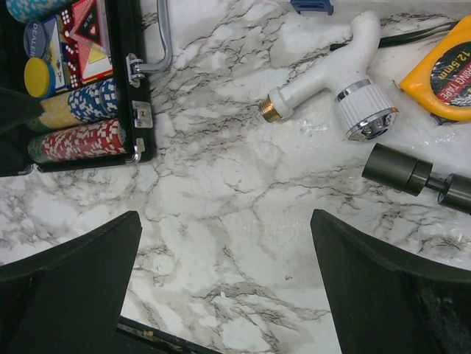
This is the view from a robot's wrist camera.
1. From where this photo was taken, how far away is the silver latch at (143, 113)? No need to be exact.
Approx. 12 inches.
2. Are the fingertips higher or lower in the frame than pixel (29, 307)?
Higher.
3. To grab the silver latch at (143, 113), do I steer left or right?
Left.
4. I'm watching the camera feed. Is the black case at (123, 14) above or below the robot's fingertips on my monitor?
Above.
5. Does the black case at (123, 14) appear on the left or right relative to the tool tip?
Left.
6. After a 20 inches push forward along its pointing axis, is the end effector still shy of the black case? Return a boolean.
False
